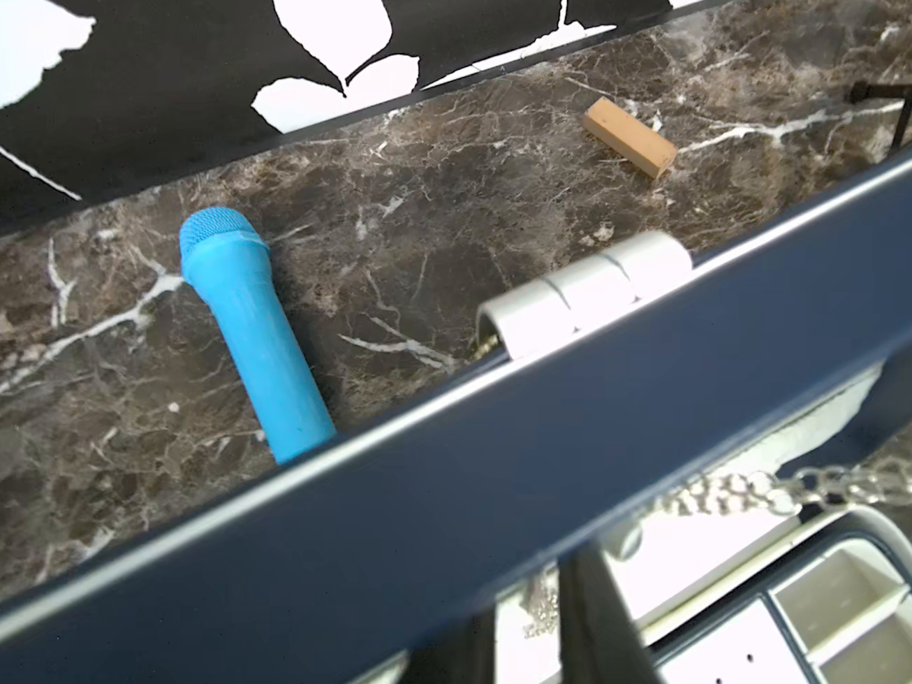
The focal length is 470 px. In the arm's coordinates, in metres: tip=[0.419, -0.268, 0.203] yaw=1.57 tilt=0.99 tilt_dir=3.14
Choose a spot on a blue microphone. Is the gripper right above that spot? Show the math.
Blue microphone: pixel (223, 250)
Spot straight below the gripper: (524, 552)
Error right in the image ~ -0.183 m
Error up in the image ~ 0.151 m
Image right, in the arm's axes = (cos(yaw), sin(yaw)) = (cos(1.57), sin(1.57)) = (0.001, 1.000)
Image up, in the arm's axes = (-sin(yaw), cos(yaw)) = (-1.000, 0.001)
Move = error right * image right + error up * image up = -0.183 * (0.001, 1.000) + 0.151 * (-1.000, 0.001) = (-0.151, -0.183) m
New position = tip + move = (0.419, -0.268) + (-0.151, -0.183) = (0.268, -0.451) m
Distance to move = sqrt((-0.151)**2 + (-0.183)**2) = 0.237 m
Lined up (within 0.02 m)? 0.237 >= 0.02, so no
